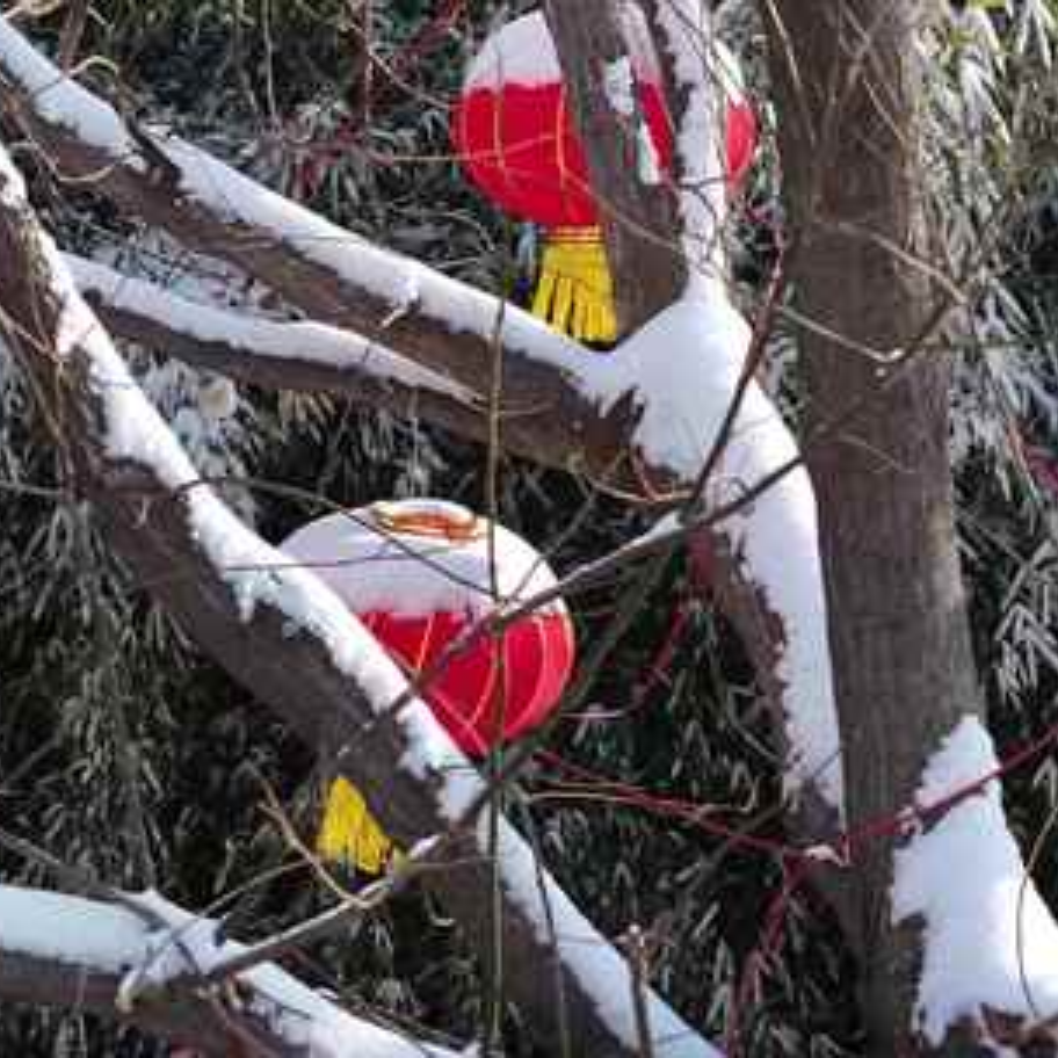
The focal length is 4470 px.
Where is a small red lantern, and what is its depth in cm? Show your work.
Position in the image: (429, 621)
Endpoints: (381, 868), (436, 502)
Span in the image = sqrt((436 - 381)^2 + (868 - 502)^2) = 370 px
Actual span: about 38.4 cm
Distance from the camera = focal length * actual span / span in the image = 4470 * 38.4 / 370 = 463.9 cm
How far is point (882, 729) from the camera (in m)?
4.687
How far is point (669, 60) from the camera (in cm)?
492.5
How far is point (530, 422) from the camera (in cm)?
490.1
